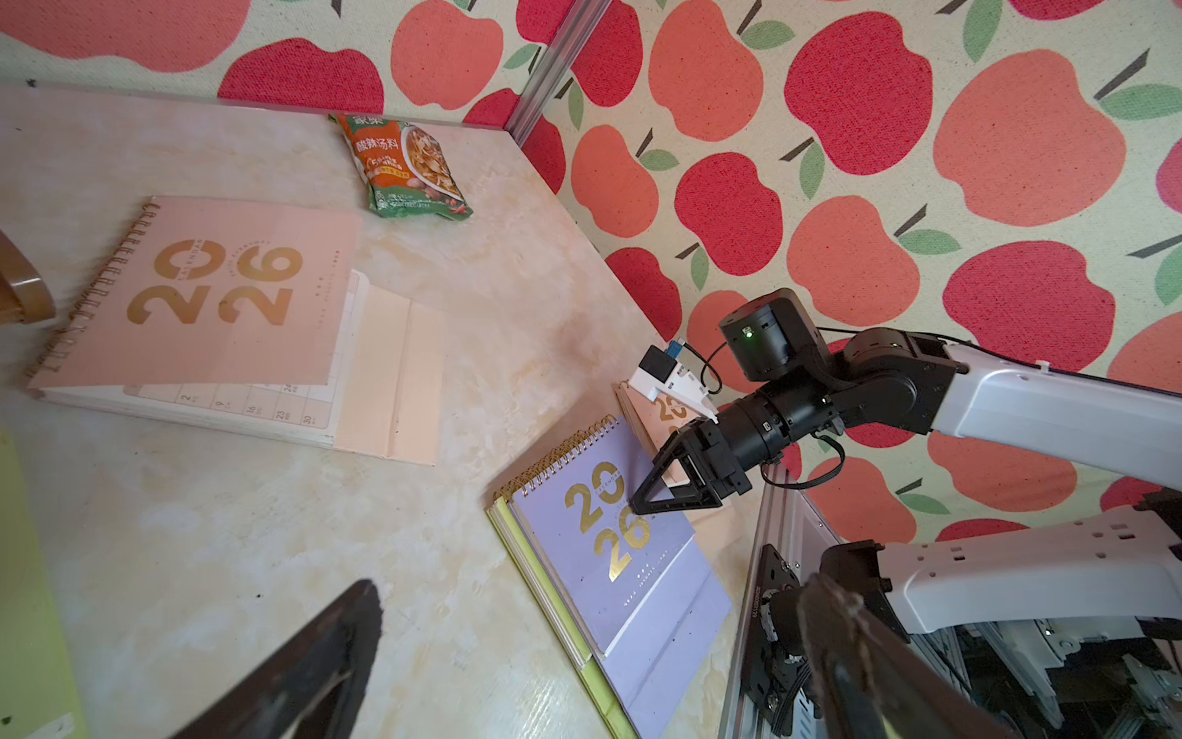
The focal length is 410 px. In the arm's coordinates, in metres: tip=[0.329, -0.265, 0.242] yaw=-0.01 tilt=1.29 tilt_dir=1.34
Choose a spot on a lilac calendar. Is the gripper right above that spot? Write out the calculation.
Lilac calendar: pixel (609, 550)
Spot straight below the gripper: (333, 696)
Error right in the picture ≈ 0.181 m
Error up in the picture ≈ 0.104 m
Picture right, in the arm's axes = (cos(yaw), sin(yaw)) = (cos(-0.01), sin(-0.01)) = (1.000, -0.010)
Picture up, in the arm's axes = (-sin(yaw), cos(yaw)) = (0.010, 1.000)
Move = error right × picture right + error up × picture up = 0.181 × (1.000, -0.010) + 0.104 × (0.010, 1.000) = (0.182, 0.102) m
New position = tip + move = (0.329, -0.265) + (0.182, 0.102) = (0.511, -0.163) m
Distance to move = √(0.182² + 0.102²) = 0.209 m
Lined up (within 0.02 m)? 0.209 ≥ 0.02, so no
